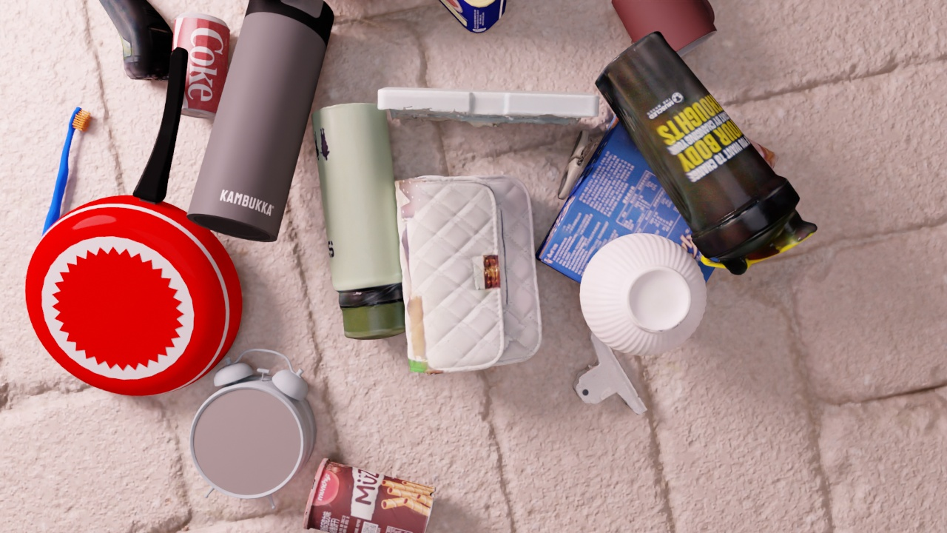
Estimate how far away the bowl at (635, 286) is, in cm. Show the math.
Edge pixels: (579, 294), (706, 293)
Actual span across the line of sight ≈ 11.7 cm
Span in the image = sqrt((706 - 579)^2 + (294 - 293)^2) = 127 px
Focal length ≈ 680 px
Distance = focal length * actual span / span in the image = 680 * 11.7 / 127 = 62.6 cm
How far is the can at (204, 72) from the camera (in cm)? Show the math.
Edge pixels: (203, 13), (197, 117)
Actual span across the line of sight ≈ 10.6 cm
Span in the image = sqrt((203 - 197)^2 + (117 - 13)^2) = 104 px
Distance = focal length * actual span / span in the image = 680 * 10.6 / 104 = 69.3 cm
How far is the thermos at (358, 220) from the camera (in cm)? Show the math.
Edge pixels: (348, 104), (376, 339)
Actual span across the line of sight ≈ 24.0 cm
Span in the image = sqrt((376 - 348)^2 + (339 - 104)^2) = 237 px
Distance = focal length * actual span / span in the image = 680 * 24.0 / 237 = 68.9 cm
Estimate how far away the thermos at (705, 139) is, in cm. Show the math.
Edge pixels: (636, 40), (770, 255)
Actual span across the line of sight ≈ 22.7 cm
Span in the image = sqrt((770 - 636)^2 + (255 - 40)^2) = 253 px
Distance = focal length * actual span / span in the image = 680 * 22.7 / 253 = 61.0 cm
